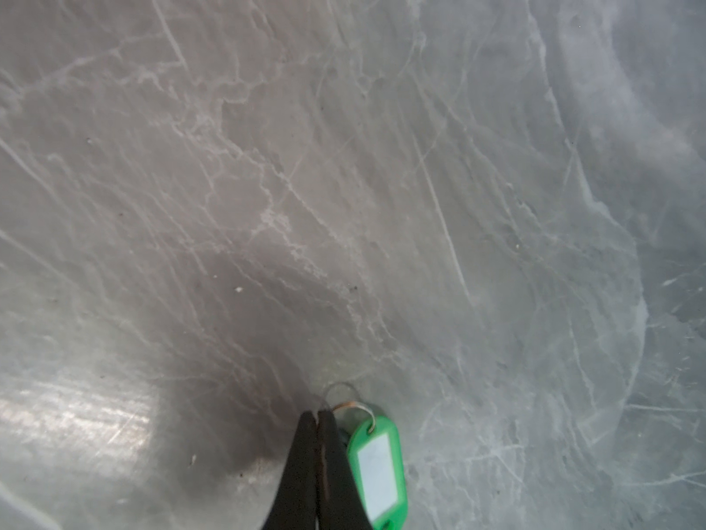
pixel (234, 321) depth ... 3.6 in
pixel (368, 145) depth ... 4.2 in
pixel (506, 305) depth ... 5.4 in
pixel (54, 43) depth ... 2.7 in
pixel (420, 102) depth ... 4.4 in
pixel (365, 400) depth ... 4.5 in
